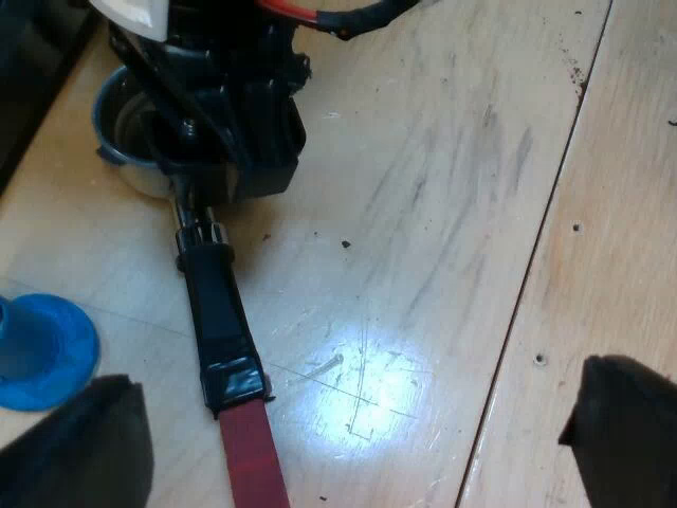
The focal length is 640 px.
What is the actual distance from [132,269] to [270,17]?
5.91 inches

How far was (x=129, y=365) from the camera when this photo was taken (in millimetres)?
283

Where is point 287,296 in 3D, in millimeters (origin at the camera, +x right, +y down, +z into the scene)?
(-28, 13, 298)

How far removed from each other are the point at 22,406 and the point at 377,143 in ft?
0.656

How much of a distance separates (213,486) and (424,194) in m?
0.167

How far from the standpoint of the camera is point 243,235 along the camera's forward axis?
1.001 ft

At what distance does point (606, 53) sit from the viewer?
350mm

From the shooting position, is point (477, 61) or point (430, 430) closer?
point (430, 430)

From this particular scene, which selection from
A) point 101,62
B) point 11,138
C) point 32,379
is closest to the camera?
point 32,379

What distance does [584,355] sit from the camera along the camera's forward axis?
0.300 metres

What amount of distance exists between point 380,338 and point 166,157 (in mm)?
123

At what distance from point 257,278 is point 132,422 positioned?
0.189 metres

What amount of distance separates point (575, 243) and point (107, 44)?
0.255 metres

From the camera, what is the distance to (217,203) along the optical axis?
0.973 feet

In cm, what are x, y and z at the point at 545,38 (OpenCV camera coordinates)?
(10.7, -12.5, 35.0)

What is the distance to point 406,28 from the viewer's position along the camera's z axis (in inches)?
13.63

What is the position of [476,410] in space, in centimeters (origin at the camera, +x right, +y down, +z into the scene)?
(5.8, 6.3, 28.9)

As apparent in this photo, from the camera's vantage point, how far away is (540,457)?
0.285 meters

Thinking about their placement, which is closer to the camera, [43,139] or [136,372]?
[136,372]

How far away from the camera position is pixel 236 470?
0.259 m

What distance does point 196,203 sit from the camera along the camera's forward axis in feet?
0.924

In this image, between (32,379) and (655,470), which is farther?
(32,379)

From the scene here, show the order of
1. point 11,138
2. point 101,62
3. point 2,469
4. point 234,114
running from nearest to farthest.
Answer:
point 2,469 → point 234,114 → point 11,138 → point 101,62
